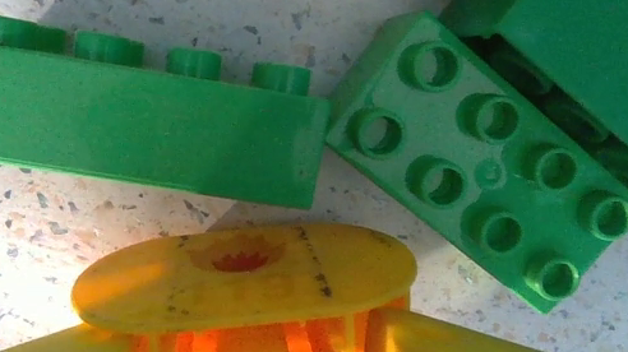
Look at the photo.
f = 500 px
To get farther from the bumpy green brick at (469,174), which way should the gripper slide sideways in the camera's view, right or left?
Left
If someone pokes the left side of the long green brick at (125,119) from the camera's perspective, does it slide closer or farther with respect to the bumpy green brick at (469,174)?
Closer
